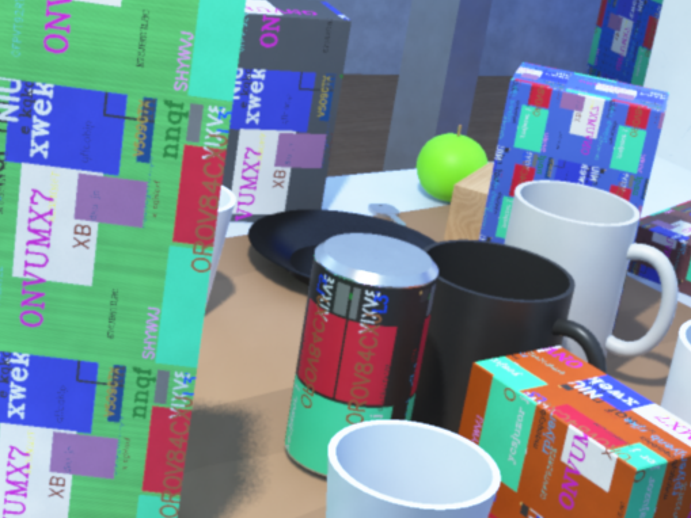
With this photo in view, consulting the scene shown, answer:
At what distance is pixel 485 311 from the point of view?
84.9 centimetres

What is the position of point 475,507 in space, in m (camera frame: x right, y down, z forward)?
(0.054, 0.103, 0.636)

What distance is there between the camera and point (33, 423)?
684 millimetres

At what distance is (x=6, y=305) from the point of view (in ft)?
2.171

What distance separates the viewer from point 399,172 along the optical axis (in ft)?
4.406

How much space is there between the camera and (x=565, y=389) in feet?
2.606

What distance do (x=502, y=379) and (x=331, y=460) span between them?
17.1 centimetres

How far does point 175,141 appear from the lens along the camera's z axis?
63.8 centimetres

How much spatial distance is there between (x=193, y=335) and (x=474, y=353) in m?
0.234

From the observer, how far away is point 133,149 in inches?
25.13

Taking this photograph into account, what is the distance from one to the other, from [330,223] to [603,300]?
0.867 ft

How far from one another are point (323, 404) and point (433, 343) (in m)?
0.093

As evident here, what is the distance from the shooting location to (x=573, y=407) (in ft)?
2.547

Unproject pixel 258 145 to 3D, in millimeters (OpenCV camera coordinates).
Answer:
(-65, -85, 1146)

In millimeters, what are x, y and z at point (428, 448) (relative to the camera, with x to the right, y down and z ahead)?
(37, 85, 693)

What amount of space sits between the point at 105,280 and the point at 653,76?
0.964 meters

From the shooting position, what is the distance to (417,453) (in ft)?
2.277
